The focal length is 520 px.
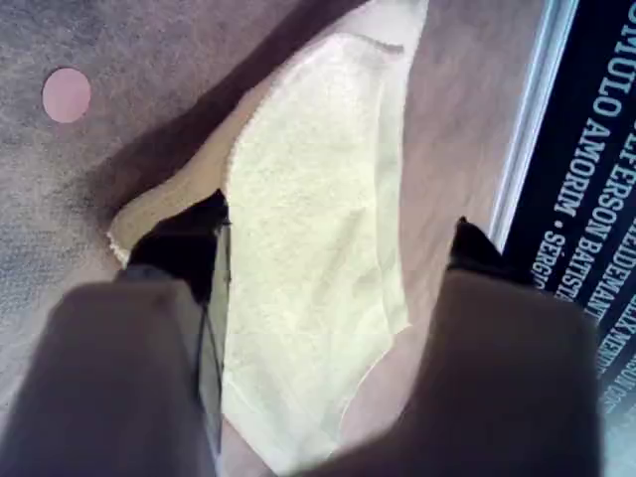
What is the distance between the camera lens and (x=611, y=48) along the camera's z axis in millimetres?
502

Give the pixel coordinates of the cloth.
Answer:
(309, 230)

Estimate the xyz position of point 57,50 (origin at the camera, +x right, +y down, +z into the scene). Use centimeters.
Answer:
(-4.8, -4.0, 10.6)

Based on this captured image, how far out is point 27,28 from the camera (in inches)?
3.89

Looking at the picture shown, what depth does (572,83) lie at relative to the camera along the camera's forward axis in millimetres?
552

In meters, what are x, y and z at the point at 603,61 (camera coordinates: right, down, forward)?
(0.305, -0.184, 0.517)

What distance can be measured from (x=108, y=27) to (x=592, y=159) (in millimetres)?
626

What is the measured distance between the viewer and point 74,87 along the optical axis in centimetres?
11.2

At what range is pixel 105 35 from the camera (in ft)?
0.37

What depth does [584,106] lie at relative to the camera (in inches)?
22.18

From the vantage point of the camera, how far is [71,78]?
0.11 meters

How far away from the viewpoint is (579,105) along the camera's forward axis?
0.57 m
